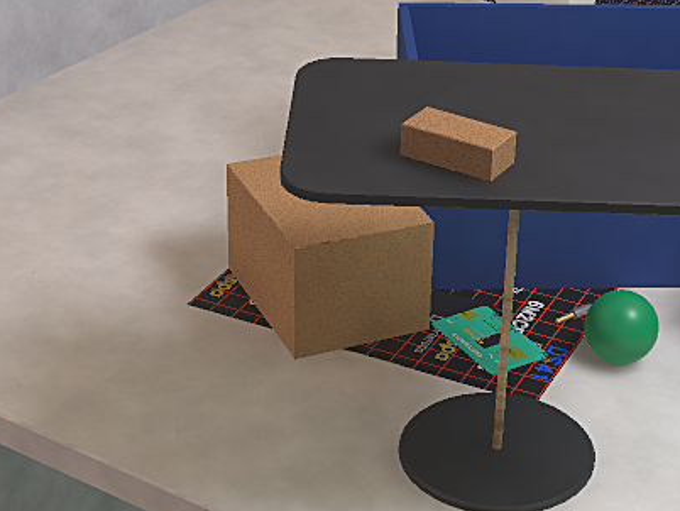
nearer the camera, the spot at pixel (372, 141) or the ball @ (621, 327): spot at pixel (372, 141)
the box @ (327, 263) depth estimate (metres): 1.24
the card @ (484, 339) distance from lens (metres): 1.29
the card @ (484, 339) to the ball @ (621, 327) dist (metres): 0.12
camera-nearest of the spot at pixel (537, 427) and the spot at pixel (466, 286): spot at pixel (537, 427)
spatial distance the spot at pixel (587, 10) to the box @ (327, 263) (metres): 0.38
